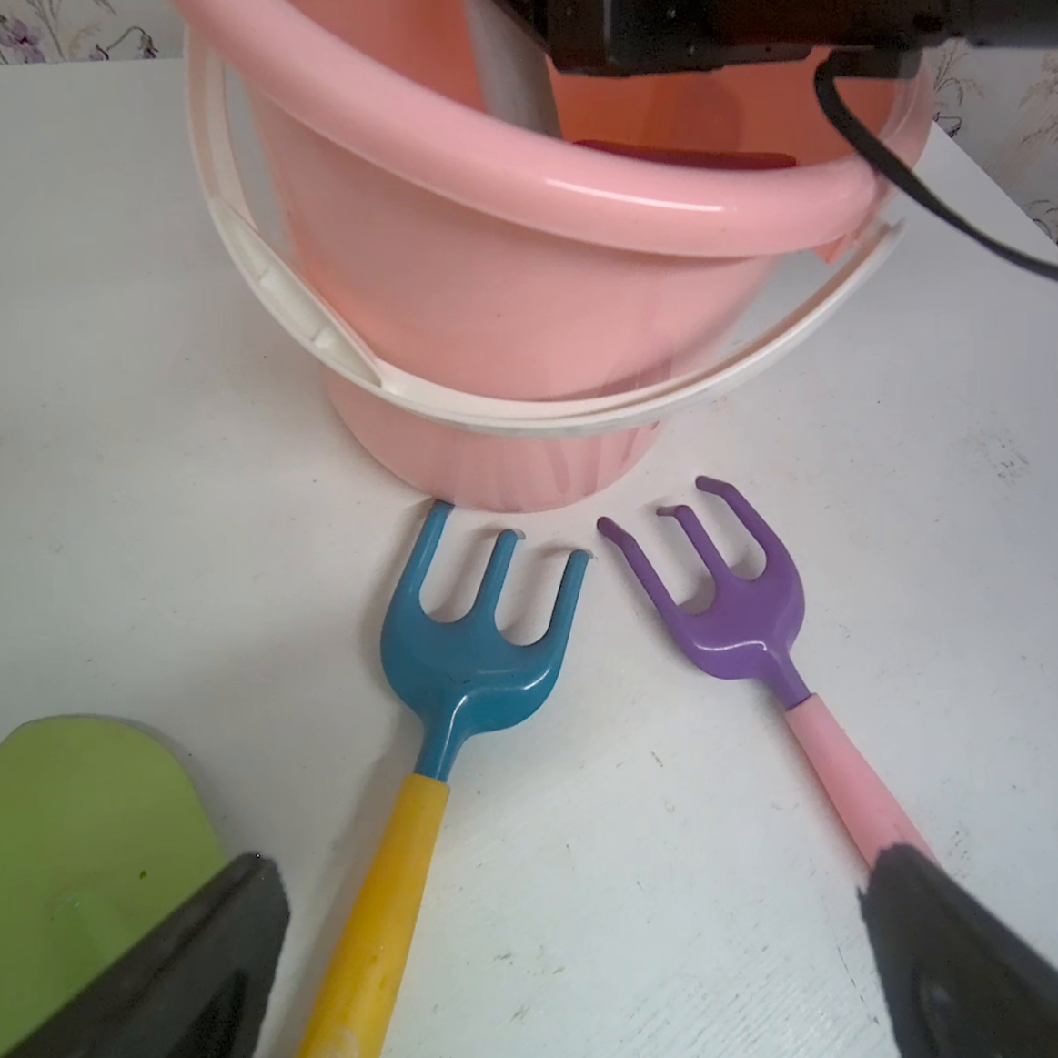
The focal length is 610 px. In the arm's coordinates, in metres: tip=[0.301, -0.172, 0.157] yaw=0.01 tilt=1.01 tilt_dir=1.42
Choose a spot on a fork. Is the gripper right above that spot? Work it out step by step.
Fork: pixel (739, 638)
Where the gripper would land: (478, 892)
Error right in the picture: about 0.105 m
Error up in the picture: about 0.092 m
Picture right, in the arm's axes = (cos(yaw), sin(yaw)) = (cos(0.01), sin(0.01)) = (1.000, 0.010)
Picture up, in the arm's axes = (-sin(yaw), cos(yaw)) = (-0.010, 1.000)
Move = error right * picture right + error up * picture up = 0.105 * (1.000, 0.010) + 0.092 * (-0.010, 1.000) = (0.104, 0.093) m
New position = tip + move = (0.301, -0.172) + (0.104, 0.093) = (0.405, -0.079) m
Distance to move = sqrt(0.104^2 + 0.093^2) = 0.140 m
Lined up (within 0.02 m)? 0.140 >= 0.02, so no
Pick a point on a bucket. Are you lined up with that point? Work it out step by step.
Bucket: pixel (520, 281)
Where the gripper would land: (478, 892)
Error right in the picture: about -0.016 m (measured parallel to the ground, though from here the point appears right of the landing spot)
Error up in the picture: about 0.119 m
Picture right, in the arm's axes = (cos(yaw), sin(yaw)) = (cos(0.01), sin(0.01)) = (1.000, 0.010)
Picture up, in the arm's axes = (-sin(yaw), cos(yaw)) = (-0.010, 1.000)
Move = error right * picture right + error up * picture up = -0.016 * (1.000, 0.010) + 0.119 * (-0.010, 1.000) = (-0.017, 0.119) m
New position = tip + move = (0.301, -0.172) + (-0.017, 0.119) = (0.284, -0.053) m
Distance to move = sqrt((-0.017)^2 + 0.119^2) = 0.120 m
Lined up (within 0.02 m)? 0.120 >= 0.02, so no
